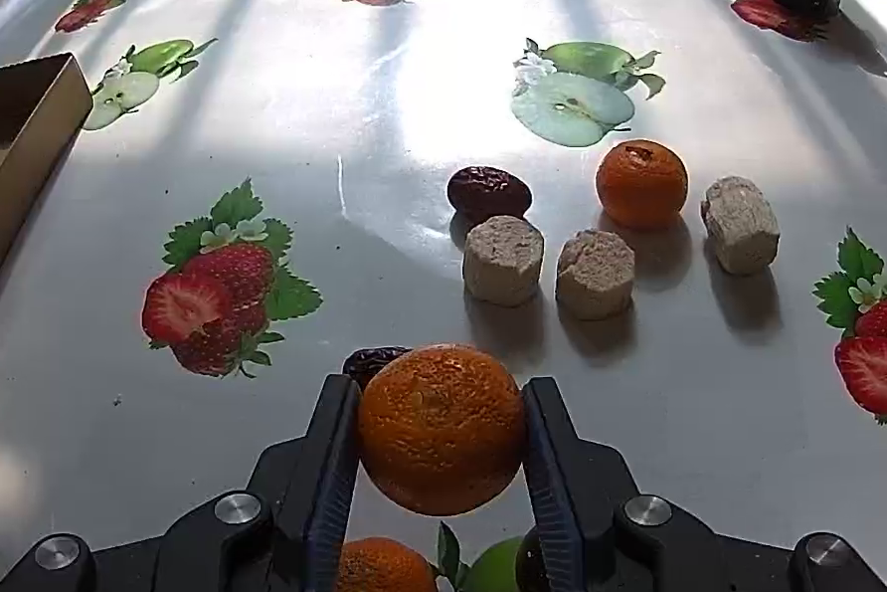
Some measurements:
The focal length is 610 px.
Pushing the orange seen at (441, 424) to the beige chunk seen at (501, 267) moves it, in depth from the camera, farther
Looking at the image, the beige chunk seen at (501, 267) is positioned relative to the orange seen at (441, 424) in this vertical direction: up.
